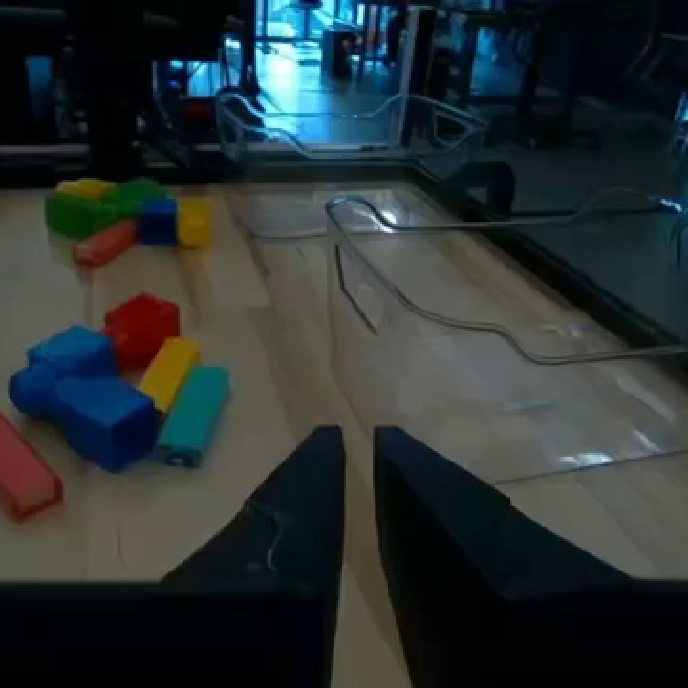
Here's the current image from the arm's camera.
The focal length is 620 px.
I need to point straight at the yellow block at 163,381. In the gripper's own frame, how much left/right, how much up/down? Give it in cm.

9.2 centimetres to the left and 9.2 centimetres down

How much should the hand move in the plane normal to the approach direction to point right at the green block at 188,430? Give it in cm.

7.1 centimetres to the left and 10.3 centimetres down

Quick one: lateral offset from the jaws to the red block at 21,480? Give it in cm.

14.3 centimetres to the left

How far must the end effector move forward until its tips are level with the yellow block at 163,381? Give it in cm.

23.9 centimetres

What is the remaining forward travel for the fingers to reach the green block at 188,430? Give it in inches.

7.8 inches

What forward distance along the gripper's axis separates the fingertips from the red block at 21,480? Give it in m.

0.156 metres

